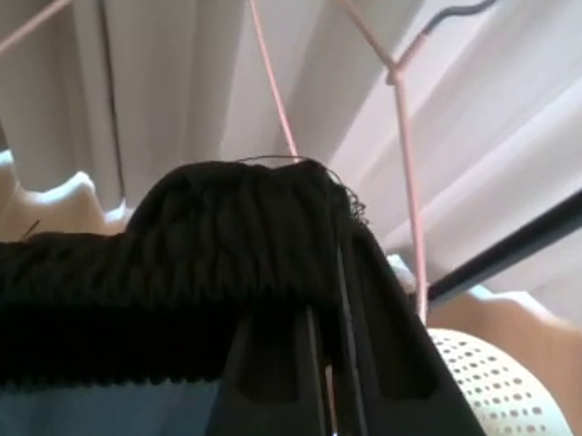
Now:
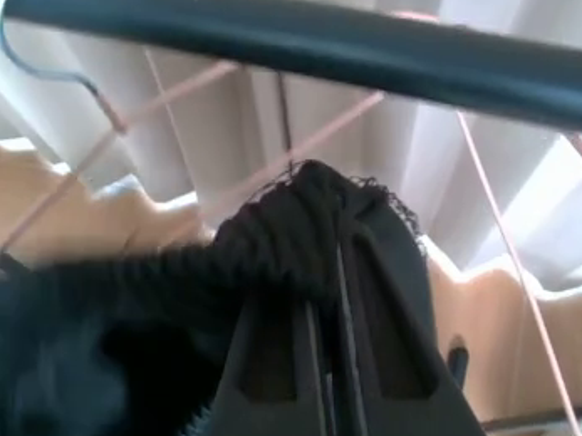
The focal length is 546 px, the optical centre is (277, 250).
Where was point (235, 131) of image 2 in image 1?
[52, 80]
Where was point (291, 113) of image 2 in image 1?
[114, 63]
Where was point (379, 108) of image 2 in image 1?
[201, 65]
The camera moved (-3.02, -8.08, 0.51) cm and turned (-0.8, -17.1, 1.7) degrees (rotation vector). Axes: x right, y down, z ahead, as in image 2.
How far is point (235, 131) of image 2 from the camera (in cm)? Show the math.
In image 1: (52, 80)
Lens distortion: small
Without the rotation = (52, 80) rotated by (0.8, 17.1, -1.7) degrees = (221, 88)
Shift in y = 88 - 131 = -43 px
Pixels from centre = 88 - 250 = -162 px
Depth = (focal length × move down - pixels from centre × move ahead) / shift = (546 × (-8.08) - (-162) × 0.51) / (-43) = (-4411.68 - (-82.62)) / (-43) = -4329.06 / (-43) = 100.7 cm
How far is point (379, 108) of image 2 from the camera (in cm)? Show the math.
In image 1: (201, 65)
Lens distortion: small
Without the rotation = (201, 65) rotated by (0.8, 17.1, -1.7) degrees = (360, 56)
Shift in y = 56 - 108 = -52 px
Pixels from centre = 56 - 250 = -194 px
Depth = (focal length × move down - pixels from centre × move ahead) / shift = (546 × (-8.08) - (-194) × 0.51) / (-52) = (-4411.68 - (-98.94)) / (-52) = -4312.74 / (-52) = 82.9 cm
